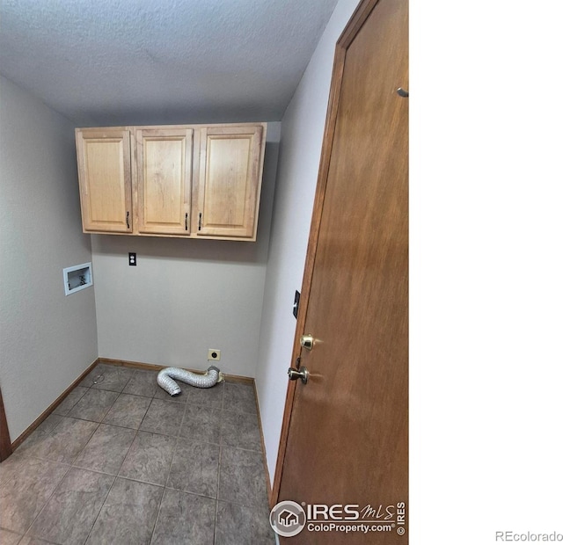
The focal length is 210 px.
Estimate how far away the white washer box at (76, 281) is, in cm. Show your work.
Edge pixels: (64, 282), (92, 275)
Actual span ~ 24.1 cm
Span in the image = sqrt((92 - 64)**2 + (282 - 275)**2) = 29 px
Distance = focal length * actual span / span in the image = 210 * 24.1 / 29 = 174.5 cm
